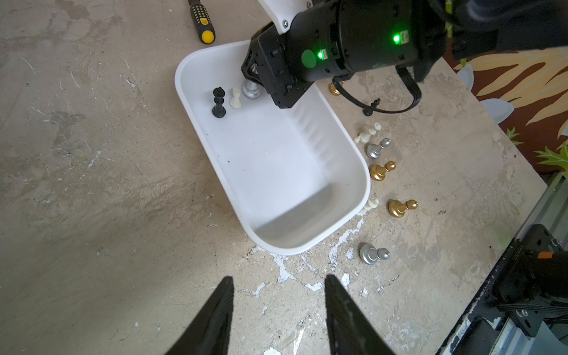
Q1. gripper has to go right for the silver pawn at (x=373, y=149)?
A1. Yes.

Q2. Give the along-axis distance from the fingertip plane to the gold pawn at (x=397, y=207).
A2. 7.2 in along the approach axis.

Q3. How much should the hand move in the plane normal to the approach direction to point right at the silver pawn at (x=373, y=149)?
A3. It's 5.9 in right and 1.0 in down.

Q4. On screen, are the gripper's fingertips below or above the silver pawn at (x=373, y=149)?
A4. In the picture, the gripper's fingertips are below the silver pawn at (x=373, y=149).

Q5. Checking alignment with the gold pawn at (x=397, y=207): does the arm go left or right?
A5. Going by the photo, right.

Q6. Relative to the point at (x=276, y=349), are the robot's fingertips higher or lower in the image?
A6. In the image, the robot's fingertips appear higher than the point at (x=276, y=349).

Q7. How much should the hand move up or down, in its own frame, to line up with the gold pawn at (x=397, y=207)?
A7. Shift 3.5 in down.

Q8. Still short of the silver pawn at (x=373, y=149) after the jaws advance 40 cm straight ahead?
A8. No.

